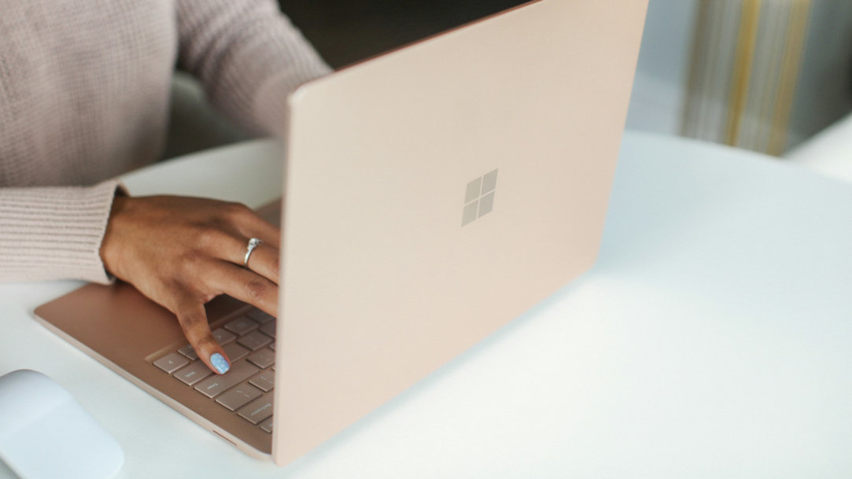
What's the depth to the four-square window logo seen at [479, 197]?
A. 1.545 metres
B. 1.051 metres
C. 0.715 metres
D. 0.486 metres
C

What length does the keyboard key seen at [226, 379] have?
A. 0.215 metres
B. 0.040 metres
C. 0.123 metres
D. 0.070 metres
B

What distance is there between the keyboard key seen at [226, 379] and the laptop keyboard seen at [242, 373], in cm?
1.2 centimetres

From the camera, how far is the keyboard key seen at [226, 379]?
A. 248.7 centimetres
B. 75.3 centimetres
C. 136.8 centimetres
B

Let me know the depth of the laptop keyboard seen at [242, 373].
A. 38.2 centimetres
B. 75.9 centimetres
B

